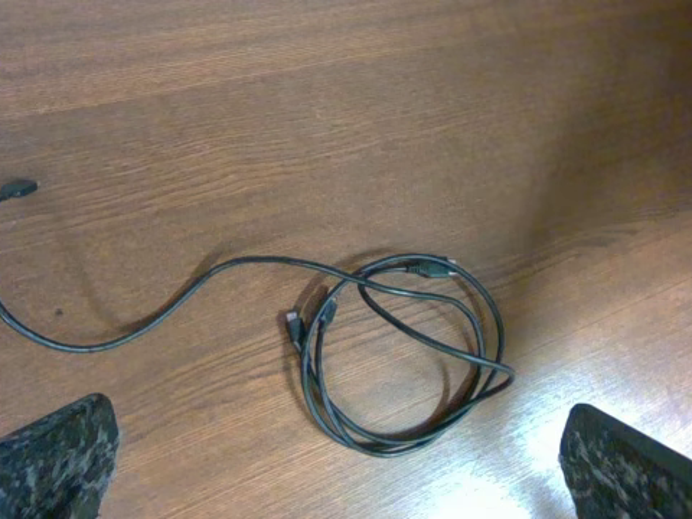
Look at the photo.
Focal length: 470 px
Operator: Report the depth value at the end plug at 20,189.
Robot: About 36.7 cm
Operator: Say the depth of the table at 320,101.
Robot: About 46.5 cm
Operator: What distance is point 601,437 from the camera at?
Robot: About 8.4 cm
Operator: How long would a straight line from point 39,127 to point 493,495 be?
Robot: About 51.4 cm
